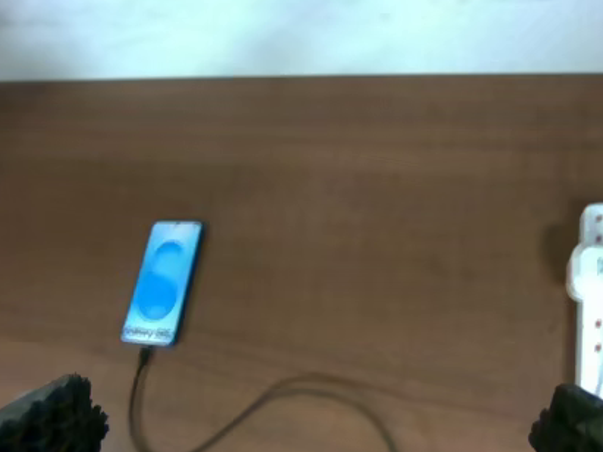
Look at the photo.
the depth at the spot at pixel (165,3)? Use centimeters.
62.2 centimeters
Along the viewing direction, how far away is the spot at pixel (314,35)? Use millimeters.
618 millimeters
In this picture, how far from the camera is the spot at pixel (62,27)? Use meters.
0.711 meters
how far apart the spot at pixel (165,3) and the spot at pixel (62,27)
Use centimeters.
19.5 centimeters
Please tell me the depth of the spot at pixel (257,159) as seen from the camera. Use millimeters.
651 millimeters
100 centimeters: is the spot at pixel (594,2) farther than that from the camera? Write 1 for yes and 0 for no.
0
